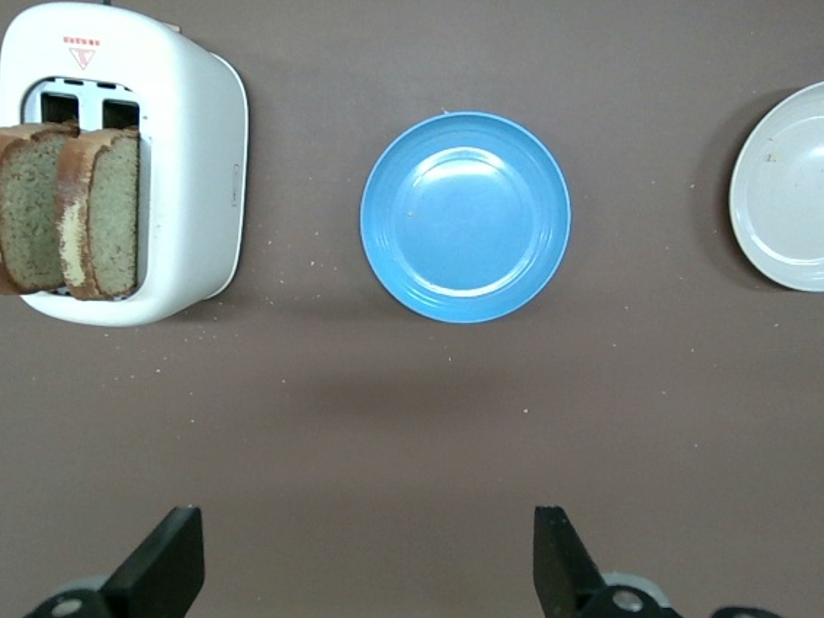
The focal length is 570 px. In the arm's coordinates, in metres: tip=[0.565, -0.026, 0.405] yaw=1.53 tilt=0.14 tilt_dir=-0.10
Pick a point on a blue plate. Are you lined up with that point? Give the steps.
Blue plate: at (464, 218)
Where the gripper would land: (398, 276)
Gap right in the image ≈ 0.065 m
Gap up in the image ≈ 0.054 m
Image right, in the arm's axes = (cos(yaw), sin(yaw)) = (cos(1.53), sin(1.53)) = (0.041, 0.999)
Image up, in the arm's axes = (-sin(yaw), cos(yaw)) = (-0.999, 0.041)
Move = gap right × image right + gap up × image up = 0.065 × (0.041, 0.999) + 0.054 × (-0.999, 0.041) = (-0.051, 0.067) m
New position = tip + move = (0.565, -0.026) + (-0.051, 0.067) = (0.514, 0.041) m
Length of the move = √((-0.051)² + 0.067²) = 0.084 m
Lined up (within 0.02 m)? 0.084 ≥ 0.02, so no
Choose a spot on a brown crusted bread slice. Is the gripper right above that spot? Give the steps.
Brown crusted bread slice: at (9, 162)
Where the gripper would land: (398, 276)
Gap right in the image ≈ -0.221 m
Gap up in the image ≈ 0.109 m
Image right, in the arm's axes = (cos(yaw), sin(yaw)) = (cos(1.53), sin(1.53)) = (0.041, 0.999)
Image up, in the arm's axes = (-sin(yaw), cos(yaw)) = (-0.999, 0.041)
Move = gap right × image right + gap up × image up = -0.221 × (0.041, 0.999) + 0.109 × (-0.999, 0.041) = (-0.118, -0.216) m
New position = tip + move = (0.565, -0.026) + (-0.118, -0.216) = (0.447, -0.242) m
Length of the move = √((-0.118)² + (-0.216)²) = 0.246 m
Lined up (within 0.02 m)? 0.246 ≥ 0.02, so no
